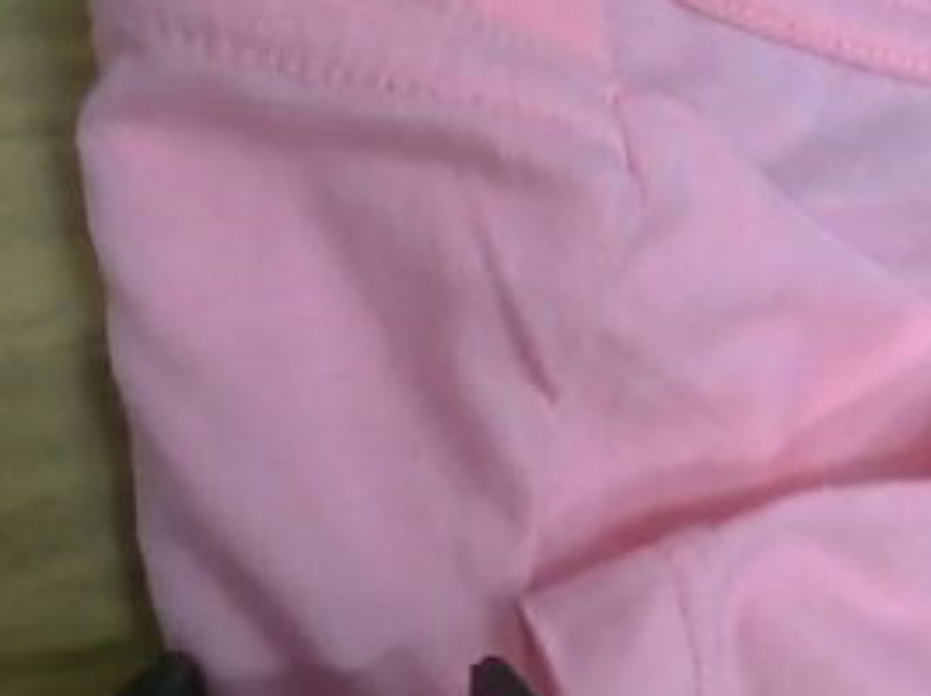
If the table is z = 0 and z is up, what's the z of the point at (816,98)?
0.0 centimeters

